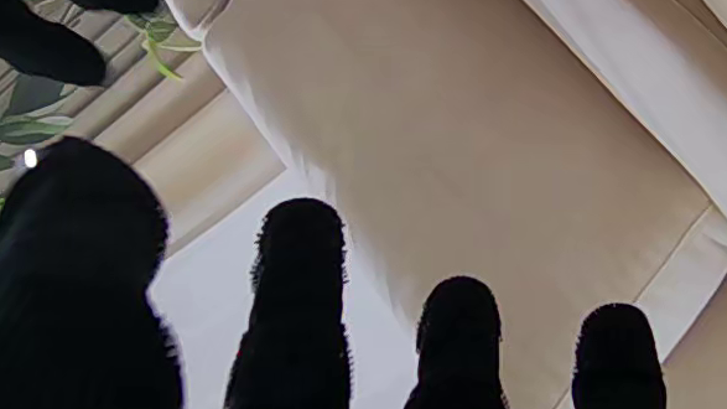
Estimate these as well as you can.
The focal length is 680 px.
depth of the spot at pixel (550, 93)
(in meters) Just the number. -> 0.450
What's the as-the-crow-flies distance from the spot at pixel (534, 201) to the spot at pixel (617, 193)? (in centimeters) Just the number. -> 5.5
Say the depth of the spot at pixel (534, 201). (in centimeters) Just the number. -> 44.5
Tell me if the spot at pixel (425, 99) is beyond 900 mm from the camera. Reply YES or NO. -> NO
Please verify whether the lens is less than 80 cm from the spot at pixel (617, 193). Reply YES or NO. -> YES
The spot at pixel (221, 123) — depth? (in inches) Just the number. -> 22.1
